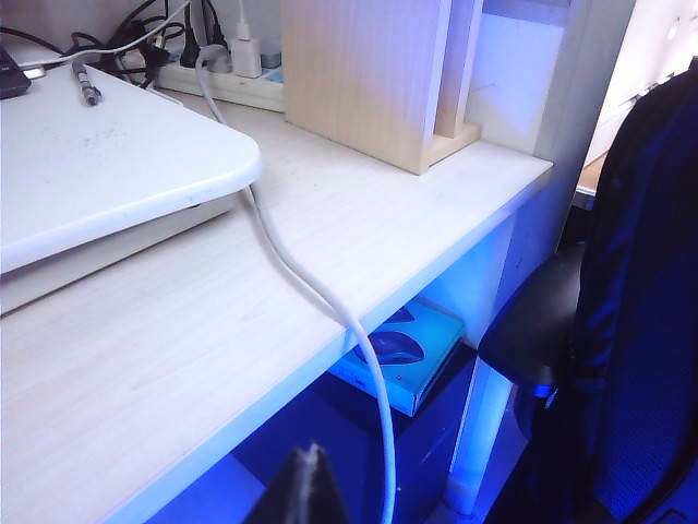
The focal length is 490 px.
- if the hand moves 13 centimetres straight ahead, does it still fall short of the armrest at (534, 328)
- yes
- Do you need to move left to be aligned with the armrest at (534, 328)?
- no
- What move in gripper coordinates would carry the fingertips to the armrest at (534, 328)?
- right by 16.6 centimetres; down by 18.9 centimetres; forward by 30.1 centimetres
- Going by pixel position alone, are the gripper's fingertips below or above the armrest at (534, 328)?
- below
